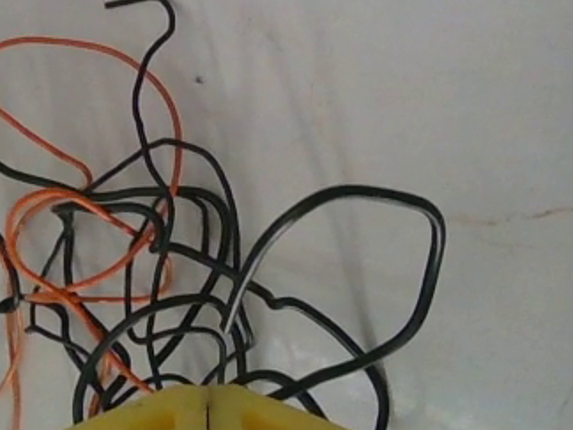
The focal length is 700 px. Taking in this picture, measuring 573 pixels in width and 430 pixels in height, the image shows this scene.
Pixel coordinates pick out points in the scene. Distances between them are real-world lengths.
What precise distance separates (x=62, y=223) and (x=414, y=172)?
0.12m

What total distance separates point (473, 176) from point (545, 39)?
3.3 cm

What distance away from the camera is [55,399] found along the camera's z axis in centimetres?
23.7

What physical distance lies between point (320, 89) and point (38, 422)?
0.16 meters

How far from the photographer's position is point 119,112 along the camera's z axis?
207 millimetres

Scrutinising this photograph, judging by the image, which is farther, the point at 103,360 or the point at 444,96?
the point at 103,360

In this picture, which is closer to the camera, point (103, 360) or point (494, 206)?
point (494, 206)

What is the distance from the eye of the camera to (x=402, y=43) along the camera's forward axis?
16.7cm

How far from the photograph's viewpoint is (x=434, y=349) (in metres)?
0.17

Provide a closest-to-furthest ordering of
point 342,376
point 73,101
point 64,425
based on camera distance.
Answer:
1. point 342,376
2. point 73,101
3. point 64,425

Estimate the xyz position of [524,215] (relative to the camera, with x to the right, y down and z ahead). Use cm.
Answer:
(5.2, 0.0, 16.1)

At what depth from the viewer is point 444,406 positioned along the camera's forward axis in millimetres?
176

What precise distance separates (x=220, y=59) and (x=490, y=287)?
0.296 ft

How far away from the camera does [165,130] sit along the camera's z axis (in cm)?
20.0

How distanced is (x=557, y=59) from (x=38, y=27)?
0.509ft

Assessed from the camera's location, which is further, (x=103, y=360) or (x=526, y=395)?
(x=103, y=360)

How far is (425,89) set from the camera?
0.17 metres

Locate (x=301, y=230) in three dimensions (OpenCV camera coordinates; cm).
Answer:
(0.3, 0.4, 18.6)

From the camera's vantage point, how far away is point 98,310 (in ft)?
0.73

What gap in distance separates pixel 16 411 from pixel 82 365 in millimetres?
42

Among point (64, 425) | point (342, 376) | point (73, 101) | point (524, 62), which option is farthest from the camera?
point (64, 425)

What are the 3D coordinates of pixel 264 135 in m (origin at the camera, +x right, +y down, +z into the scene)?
(-0.006, -0.021, 0.186)

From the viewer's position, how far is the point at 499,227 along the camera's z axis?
0.537ft
